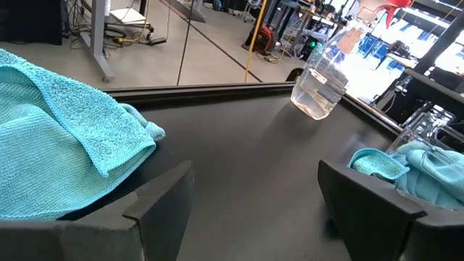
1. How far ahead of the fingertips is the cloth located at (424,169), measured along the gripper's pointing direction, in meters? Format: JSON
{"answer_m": 0.235}
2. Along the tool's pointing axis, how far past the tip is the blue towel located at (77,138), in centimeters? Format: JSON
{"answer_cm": 8.9}
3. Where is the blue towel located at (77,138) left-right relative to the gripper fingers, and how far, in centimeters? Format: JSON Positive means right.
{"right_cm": -14.5}
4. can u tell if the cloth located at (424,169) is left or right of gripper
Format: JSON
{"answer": "right"}
